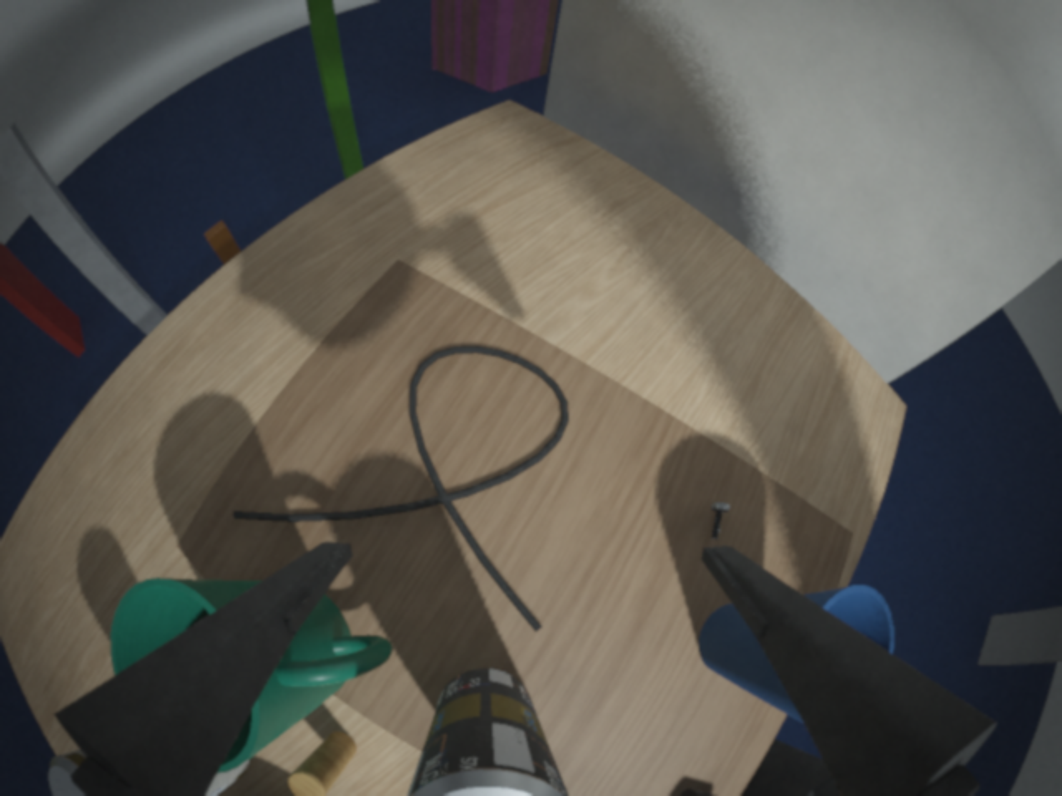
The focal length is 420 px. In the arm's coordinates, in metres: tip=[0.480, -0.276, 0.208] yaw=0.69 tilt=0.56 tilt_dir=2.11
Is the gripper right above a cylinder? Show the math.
Cylinder: at (322, 765)
Where the gripper would land: (503, 561)
Error right in the picture ≈ -0.090 m
Error up in the picture ≈ -0.117 m
Picture right, in the arm's axes = (cos(yaw), sin(yaw)) = (cos(0.69), sin(0.69)) = (0.771, 0.637)
Picture up, in the arm's axes = (-sin(yaw), cos(yaw)) = (-0.637, 0.771)
Move = error right × picture right + error up × picture up = -0.090 × (0.771, 0.637) + (-0.117) × (-0.637, 0.771) = (0.005, -0.148) m
New position = tip + move = (0.480, -0.276) + (0.005, -0.148) = (0.485, -0.424) m
Distance to move = √(0.005² + (-0.148)²) = 0.148 m
Lined up (within 0.02 m)? 0.148 ≥ 0.02, so no
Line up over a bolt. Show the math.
Bolt: at (717, 521)
Where the gripper would land: (503, 561)
Error right in the picture ≈ 0.134 m
Error up in the picture ≈ 0.021 m
Picture right, in the arm's axes = (cos(yaw), sin(yaw)) = (cos(0.69), sin(0.69)) = (0.771, 0.637)
Picture up, in the arm's axes = (-sin(yaw), cos(yaw)) = (-0.637, 0.771)
Move = error right × picture right + error up × picture up = 0.134 × (0.771, 0.637) + 0.021 × (-0.637, 0.771) = (0.090, 0.102) m
New position = tip + move = (0.480, -0.276) + (0.090, 0.102) = (0.570, -0.174) m
Distance to move = √(0.090² + 0.102²) = 0.136 m
Lined up already (within 0.02 m)? 0.136 ≥ 0.02, so no
